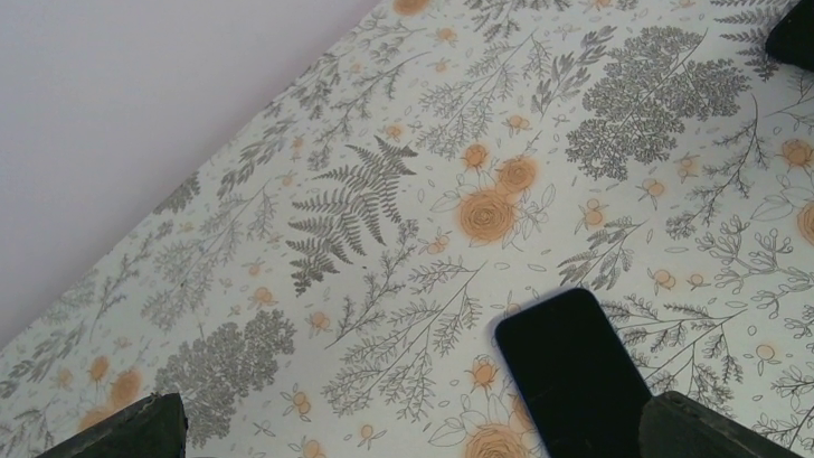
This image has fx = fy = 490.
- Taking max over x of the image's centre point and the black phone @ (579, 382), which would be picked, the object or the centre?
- The object.
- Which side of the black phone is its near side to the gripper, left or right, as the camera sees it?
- Left.
